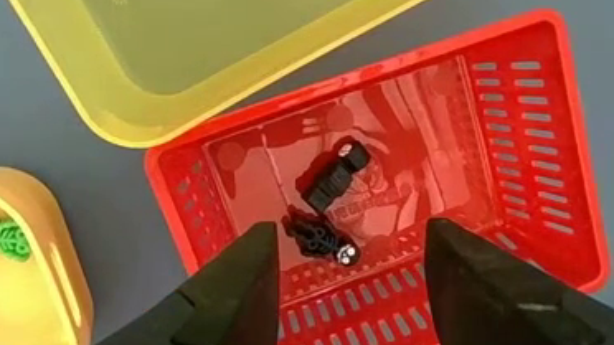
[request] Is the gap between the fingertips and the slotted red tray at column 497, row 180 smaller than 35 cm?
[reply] Yes.
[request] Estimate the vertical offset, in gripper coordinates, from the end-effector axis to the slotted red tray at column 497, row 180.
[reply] Down 4.1 cm.
